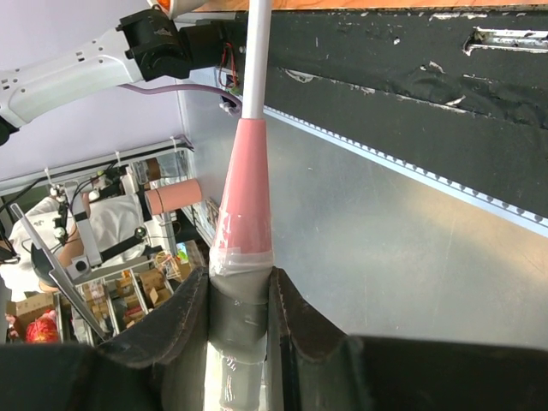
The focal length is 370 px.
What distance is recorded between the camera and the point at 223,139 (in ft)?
2.356

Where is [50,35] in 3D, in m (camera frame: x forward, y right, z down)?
(0.689, -0.449, -0.342)

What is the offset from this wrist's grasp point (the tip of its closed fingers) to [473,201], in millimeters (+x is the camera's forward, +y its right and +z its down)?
(145, 172, -20)

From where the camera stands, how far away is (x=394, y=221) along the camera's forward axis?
14.87 inches

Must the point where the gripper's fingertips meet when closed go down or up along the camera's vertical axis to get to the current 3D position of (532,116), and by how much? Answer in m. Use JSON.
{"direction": "up", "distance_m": 0.073}

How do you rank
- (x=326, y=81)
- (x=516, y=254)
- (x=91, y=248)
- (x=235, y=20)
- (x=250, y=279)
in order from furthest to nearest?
(x=91, y=248), (x=235, y=20), (x=326, y=81), (x=516, y=254), (x=250, y=279)

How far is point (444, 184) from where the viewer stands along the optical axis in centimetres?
31.1

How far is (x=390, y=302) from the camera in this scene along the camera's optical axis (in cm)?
42.1

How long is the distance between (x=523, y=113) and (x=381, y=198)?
0.156 metres

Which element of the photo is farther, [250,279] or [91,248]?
[91,248]

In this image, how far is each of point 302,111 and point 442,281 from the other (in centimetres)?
24.3

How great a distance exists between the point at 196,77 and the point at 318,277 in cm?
46.1

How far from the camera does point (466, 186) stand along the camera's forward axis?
0.963 feet

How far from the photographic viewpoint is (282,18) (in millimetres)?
430

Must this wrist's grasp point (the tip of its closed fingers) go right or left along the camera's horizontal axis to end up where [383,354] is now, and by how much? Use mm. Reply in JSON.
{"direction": "right", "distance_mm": 30}

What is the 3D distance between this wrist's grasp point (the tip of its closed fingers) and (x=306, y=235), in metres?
0.405

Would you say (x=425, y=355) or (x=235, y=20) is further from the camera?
(x=235, y=20)

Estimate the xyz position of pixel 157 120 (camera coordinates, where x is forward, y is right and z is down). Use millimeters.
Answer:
(911, -297, -218)

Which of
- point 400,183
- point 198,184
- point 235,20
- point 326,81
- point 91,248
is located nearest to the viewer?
point 400,183

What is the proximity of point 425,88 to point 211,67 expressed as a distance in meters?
0.438

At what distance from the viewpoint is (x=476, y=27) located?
0.831 feet

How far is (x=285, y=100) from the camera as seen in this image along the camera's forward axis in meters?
0.478

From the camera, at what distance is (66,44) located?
71.1 cm

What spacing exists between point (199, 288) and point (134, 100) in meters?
0.859

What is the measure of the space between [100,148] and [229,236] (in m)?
0.862

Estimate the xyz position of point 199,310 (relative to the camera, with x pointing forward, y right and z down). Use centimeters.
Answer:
(9.7, -2.0, 2.8)
